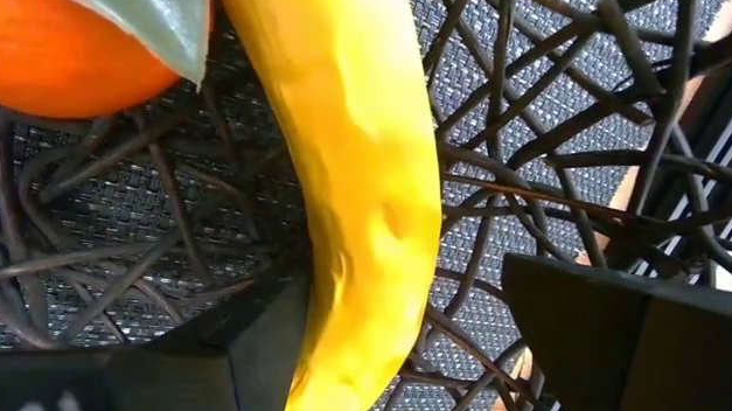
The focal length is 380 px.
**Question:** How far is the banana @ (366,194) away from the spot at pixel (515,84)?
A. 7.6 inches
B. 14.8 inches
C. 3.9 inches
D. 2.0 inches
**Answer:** C.

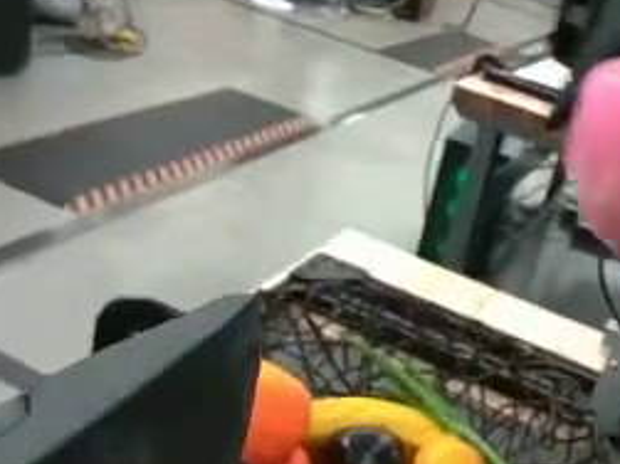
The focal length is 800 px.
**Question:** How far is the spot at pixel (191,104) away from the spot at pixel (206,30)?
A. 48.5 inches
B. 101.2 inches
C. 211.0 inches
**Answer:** A.

